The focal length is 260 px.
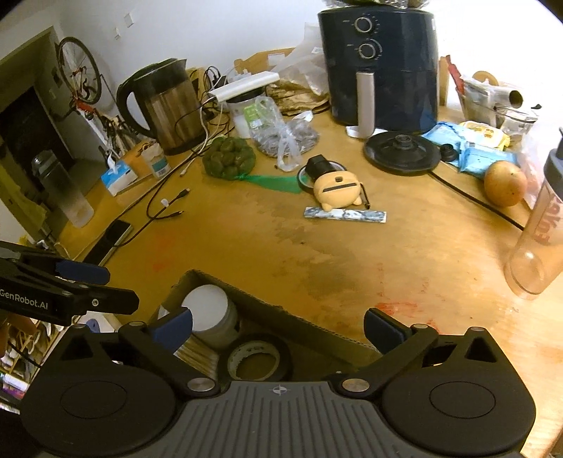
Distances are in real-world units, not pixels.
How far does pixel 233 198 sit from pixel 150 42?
53.00 inches

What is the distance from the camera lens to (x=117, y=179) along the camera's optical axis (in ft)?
1.97

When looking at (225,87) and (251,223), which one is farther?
(225,87)

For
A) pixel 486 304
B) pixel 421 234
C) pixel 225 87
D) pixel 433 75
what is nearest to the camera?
pixel 486 304

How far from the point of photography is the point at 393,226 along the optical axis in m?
0.35

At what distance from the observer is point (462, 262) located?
28.4 centimetres

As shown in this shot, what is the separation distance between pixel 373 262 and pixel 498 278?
17.9 cm

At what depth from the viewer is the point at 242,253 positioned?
378mm

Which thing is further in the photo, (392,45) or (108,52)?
(108,52)

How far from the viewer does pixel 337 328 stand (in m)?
0.28

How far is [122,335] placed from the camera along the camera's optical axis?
75 millimetres

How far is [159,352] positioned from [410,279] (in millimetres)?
296

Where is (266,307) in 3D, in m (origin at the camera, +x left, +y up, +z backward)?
(0.012, -0.055, -0.232)

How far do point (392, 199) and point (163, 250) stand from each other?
387 mm

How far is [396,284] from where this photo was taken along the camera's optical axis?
0.29 m

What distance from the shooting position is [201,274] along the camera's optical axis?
0.27 meters

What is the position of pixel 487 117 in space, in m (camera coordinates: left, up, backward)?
(-0.437, 0.269, -0.375)

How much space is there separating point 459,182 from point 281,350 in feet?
1.30

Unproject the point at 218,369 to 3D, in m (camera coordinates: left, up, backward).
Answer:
(0.063, -0.127, -0.247)

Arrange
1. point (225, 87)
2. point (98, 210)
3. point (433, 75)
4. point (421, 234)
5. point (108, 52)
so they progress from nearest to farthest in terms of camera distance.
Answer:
point (421, 234) < point (433, 75) < point (225, 87) < point (98, 210) < point (108, 52)

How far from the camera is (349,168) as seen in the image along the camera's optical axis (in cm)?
45.4

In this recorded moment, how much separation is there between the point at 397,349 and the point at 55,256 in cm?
27.2

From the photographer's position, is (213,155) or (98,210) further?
(98,210)
